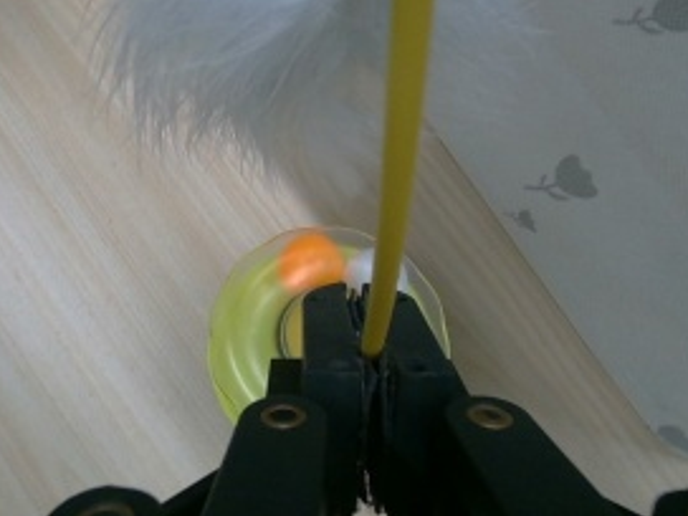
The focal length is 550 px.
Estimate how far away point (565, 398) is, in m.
0.281
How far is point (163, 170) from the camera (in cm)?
28.5
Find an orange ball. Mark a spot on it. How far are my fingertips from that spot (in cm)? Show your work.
Where the fingertips would meet: at (348, 327), depth ≈ 11.2 cm
Orange ball: at (312, 256), depth ≈ 16.7 cm
Forward = object depth - fingertip depth = 16.7 - 11.2 = 5.5 cm
Right of the fingertips ≈ -0.7 cm
Down from the fingertips ≈ -1.8 cm
Distance = √(forward² + right² + down²) = √(5.5² + (-0.7)² + (-1.8)²) = 5.8 cm
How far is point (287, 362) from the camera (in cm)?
10.4
